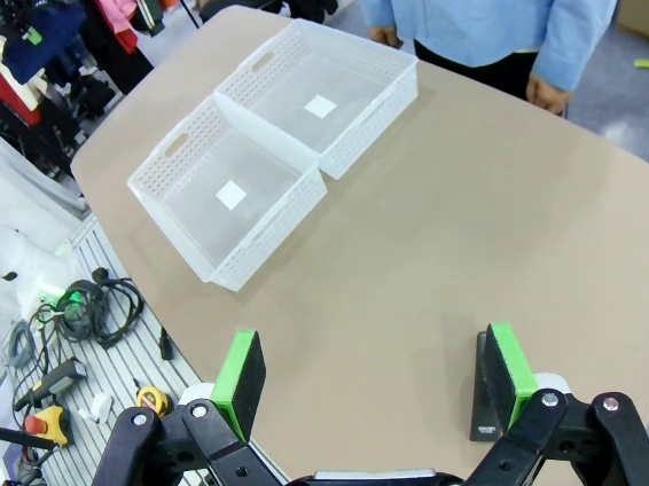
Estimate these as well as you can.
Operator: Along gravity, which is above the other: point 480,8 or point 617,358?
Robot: point 480,8
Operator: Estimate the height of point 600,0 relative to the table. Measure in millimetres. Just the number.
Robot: 142
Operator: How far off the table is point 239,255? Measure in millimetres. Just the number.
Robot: 62
